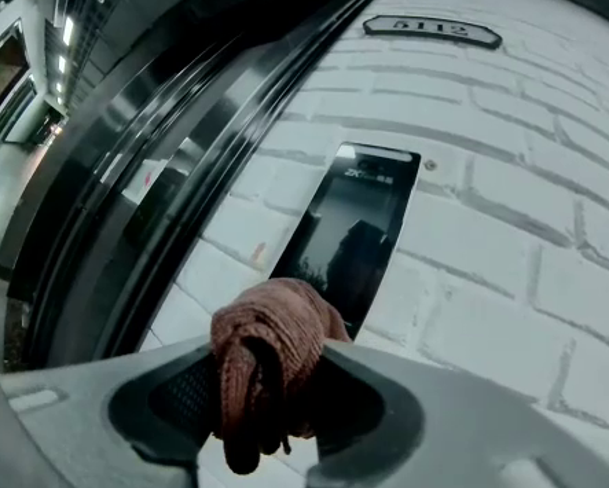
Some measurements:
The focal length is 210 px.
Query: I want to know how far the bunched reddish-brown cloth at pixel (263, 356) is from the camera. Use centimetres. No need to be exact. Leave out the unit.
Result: 7
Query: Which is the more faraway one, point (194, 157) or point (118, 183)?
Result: point (118, 183)
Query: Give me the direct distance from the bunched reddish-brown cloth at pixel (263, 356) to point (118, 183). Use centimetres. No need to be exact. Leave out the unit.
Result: 109
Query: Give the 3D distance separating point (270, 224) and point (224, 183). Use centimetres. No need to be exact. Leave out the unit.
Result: 8
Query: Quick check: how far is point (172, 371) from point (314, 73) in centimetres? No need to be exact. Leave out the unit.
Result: 40
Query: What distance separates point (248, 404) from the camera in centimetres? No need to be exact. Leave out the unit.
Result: 7
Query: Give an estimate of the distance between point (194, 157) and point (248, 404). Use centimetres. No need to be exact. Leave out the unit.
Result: 25
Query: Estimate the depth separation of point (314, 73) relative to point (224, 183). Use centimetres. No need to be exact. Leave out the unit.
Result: 5
